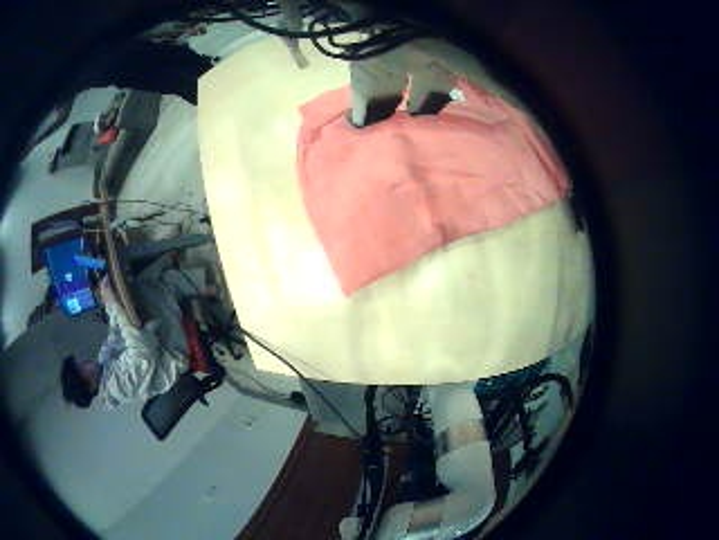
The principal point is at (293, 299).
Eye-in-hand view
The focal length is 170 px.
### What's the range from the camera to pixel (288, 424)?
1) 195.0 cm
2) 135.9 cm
2

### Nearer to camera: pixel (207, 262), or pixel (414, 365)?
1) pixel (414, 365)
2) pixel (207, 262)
1

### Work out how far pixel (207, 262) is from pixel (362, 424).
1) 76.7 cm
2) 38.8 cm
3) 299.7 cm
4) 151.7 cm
4

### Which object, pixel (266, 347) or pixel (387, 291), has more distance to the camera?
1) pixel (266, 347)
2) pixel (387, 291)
1

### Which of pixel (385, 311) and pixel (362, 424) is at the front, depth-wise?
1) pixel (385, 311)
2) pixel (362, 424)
1

